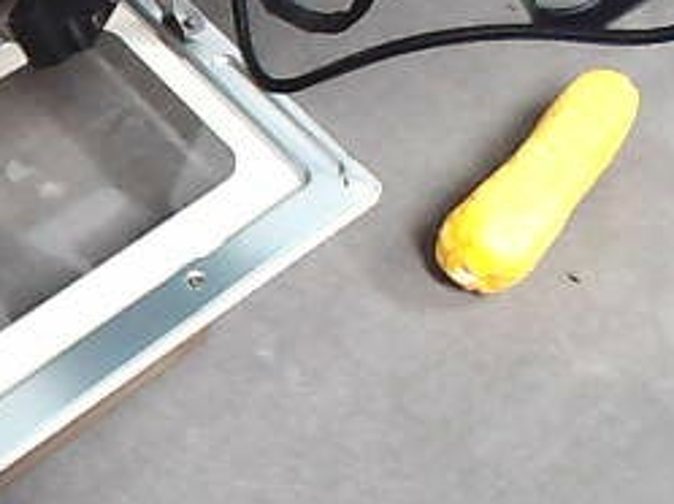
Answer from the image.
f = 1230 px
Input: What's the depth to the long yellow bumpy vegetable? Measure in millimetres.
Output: 491 mm.
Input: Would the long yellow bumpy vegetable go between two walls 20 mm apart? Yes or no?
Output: No.
